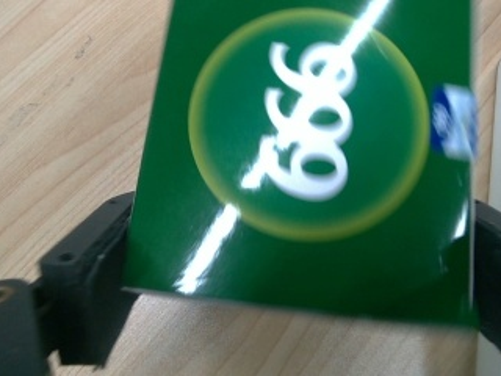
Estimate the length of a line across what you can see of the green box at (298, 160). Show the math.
True size ≈ 7.4 cm
Edges: (142, 159), (471, 162)
Apparent size = sqrt((471 - 142)^2 + (162 - 159)^2) = 329 px
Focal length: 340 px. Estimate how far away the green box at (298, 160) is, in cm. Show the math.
Distance from the camera = focal length * true size / apparent size = 340 * 7.4 / 329 = 7.6 cm
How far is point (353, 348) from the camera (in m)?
0.14
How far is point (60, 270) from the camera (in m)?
0.06
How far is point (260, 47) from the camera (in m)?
0.08
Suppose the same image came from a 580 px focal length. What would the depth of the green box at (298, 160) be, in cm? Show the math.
Distance from the camera = focal length * true size / apparent size = 580 * 7.4 / 329 = 13.0 cm
